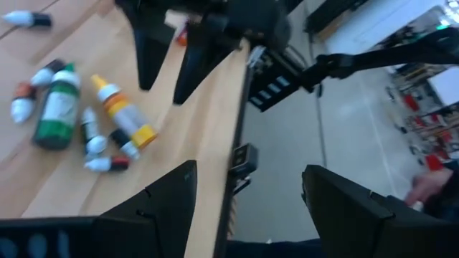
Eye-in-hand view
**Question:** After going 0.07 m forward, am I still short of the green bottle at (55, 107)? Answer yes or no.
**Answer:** yes

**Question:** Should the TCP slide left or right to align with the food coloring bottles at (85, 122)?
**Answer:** left

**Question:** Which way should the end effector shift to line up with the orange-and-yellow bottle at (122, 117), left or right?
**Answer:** left

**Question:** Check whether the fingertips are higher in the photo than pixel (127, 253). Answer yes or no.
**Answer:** yes

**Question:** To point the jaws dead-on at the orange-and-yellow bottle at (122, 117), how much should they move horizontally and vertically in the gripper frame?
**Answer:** 0.156 m to the left and 0.032 m down

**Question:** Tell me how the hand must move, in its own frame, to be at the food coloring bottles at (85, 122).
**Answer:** 0.193 m to the left, 0.032 m down and 0.178 m forward

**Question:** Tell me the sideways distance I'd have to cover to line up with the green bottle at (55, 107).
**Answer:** 0.207 m to the left

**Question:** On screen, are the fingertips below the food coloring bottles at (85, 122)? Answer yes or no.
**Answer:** yes

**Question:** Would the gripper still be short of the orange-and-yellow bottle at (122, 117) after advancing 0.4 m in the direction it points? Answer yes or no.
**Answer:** no

